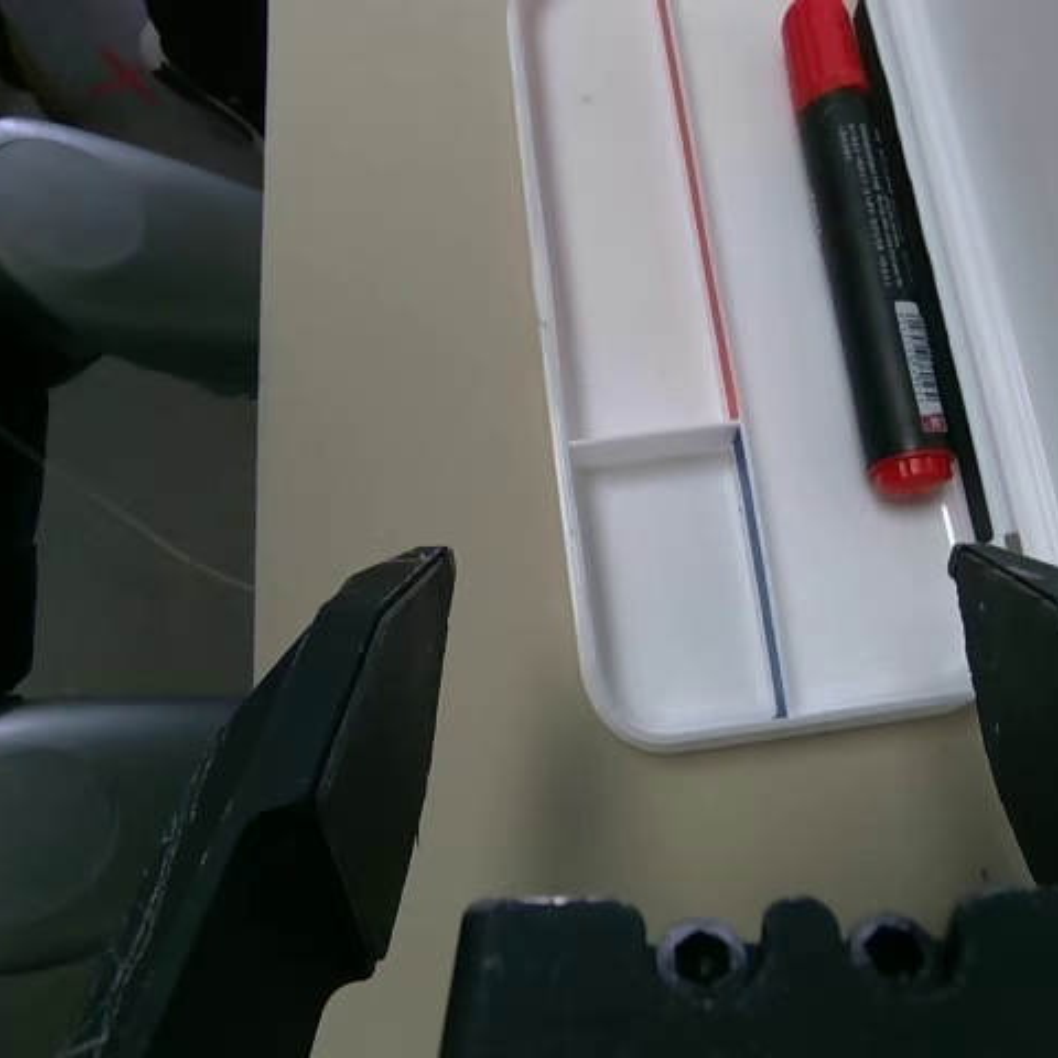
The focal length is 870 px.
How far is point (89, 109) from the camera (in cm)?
103.5
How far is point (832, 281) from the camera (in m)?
0.196
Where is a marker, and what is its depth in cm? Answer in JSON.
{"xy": [900, 413], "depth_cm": 17.8}
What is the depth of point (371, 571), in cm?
10.7
